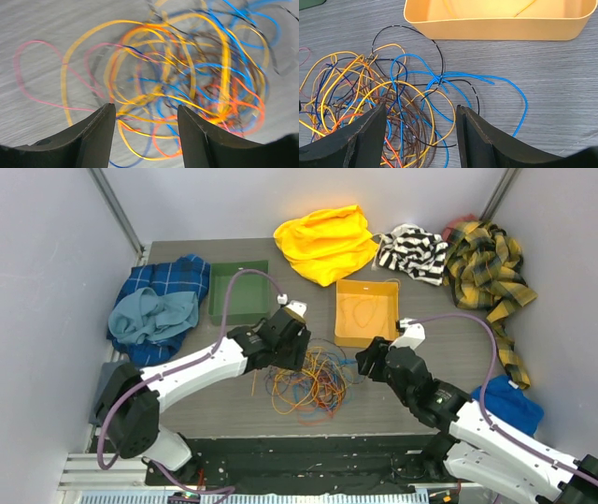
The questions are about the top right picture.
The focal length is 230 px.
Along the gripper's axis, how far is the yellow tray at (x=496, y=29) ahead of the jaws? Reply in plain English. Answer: I'd say 116 mm.
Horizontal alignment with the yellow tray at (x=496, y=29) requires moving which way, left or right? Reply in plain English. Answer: The answer is right.
